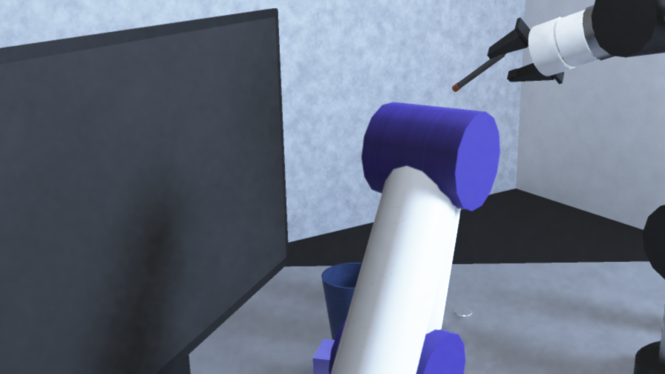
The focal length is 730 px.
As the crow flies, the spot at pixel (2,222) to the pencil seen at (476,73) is 75.5 centimeters.
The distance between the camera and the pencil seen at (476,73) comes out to 106.9 centimeters.
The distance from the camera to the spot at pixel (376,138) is 54.1 centimeters.
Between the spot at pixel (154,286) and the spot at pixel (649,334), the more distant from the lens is the spot at pixel (649,334).
